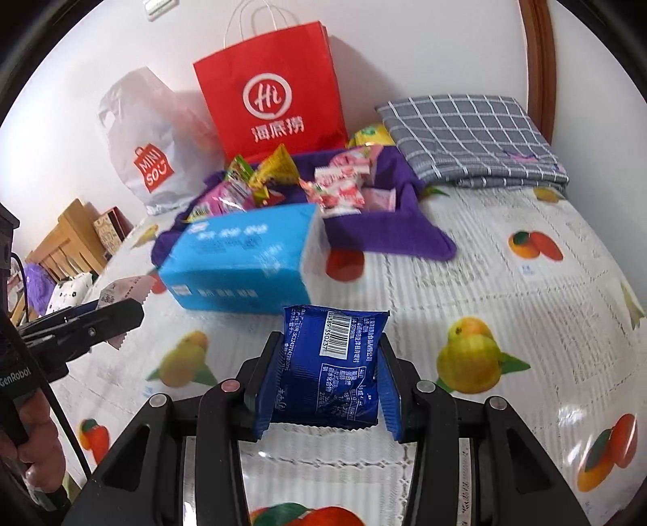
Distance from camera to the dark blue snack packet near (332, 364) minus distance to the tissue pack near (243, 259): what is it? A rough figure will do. -8 centimetres
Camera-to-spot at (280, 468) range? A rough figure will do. 13 centimetres
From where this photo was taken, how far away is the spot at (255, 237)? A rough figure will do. 20 centimetres
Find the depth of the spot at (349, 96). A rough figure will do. 41 centimetres
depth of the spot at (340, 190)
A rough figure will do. 26 centimetres
